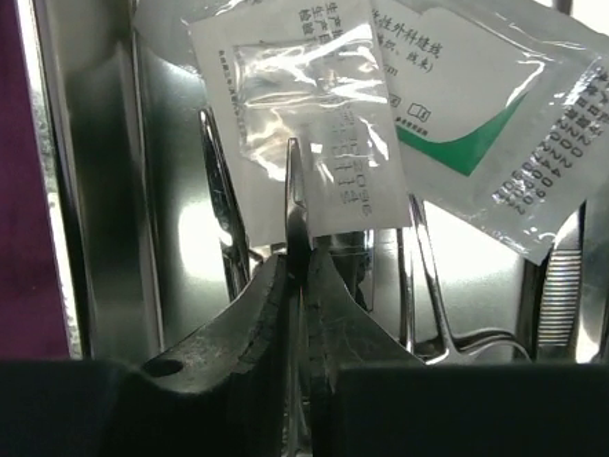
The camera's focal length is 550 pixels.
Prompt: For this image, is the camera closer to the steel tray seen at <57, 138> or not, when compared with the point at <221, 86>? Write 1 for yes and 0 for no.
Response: 1

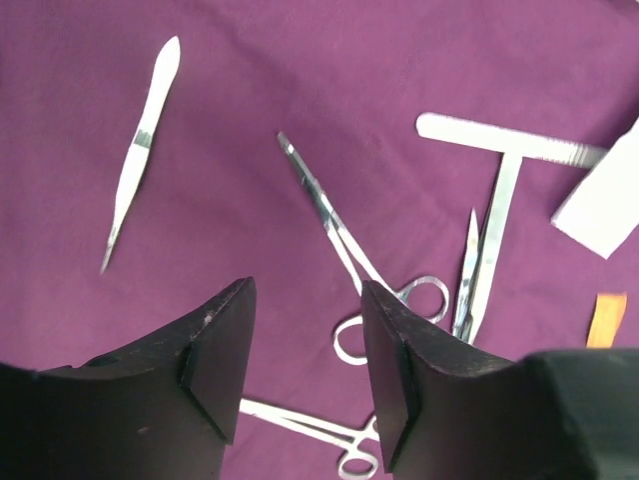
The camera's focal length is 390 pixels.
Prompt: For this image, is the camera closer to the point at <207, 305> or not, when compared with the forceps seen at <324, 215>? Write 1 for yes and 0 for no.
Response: 1

